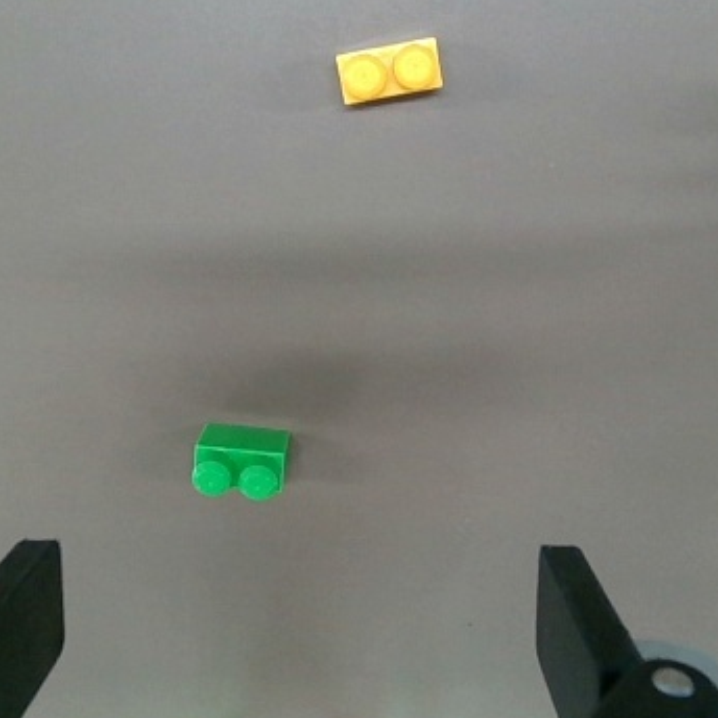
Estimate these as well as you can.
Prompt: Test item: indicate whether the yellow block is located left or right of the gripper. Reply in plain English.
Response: Looks like right.

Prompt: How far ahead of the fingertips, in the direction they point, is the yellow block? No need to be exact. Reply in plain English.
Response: 355 millimeters ahead.

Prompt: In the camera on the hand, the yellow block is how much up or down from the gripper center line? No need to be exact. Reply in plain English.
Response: Looks like 149 millimeters up.

